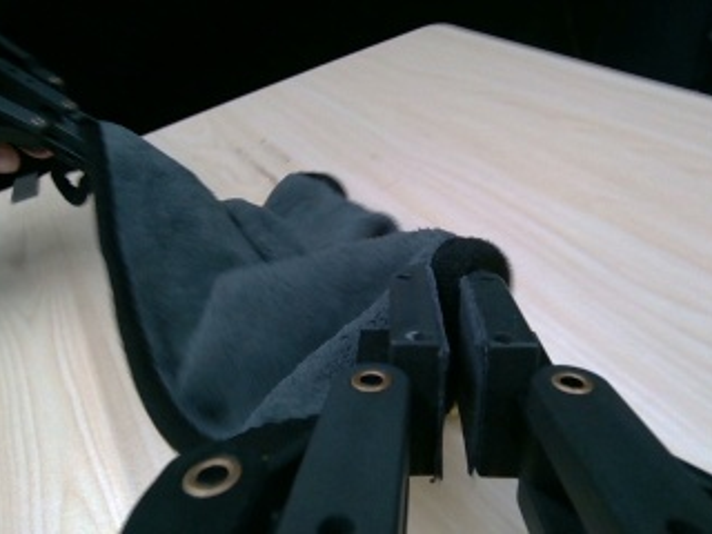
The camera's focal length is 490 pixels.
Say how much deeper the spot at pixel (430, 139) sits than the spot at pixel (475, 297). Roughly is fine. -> 331 millimeters.
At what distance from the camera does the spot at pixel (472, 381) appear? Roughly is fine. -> That's 79 millimeters.
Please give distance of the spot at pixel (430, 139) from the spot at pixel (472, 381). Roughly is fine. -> Roughly 370 millimeters.
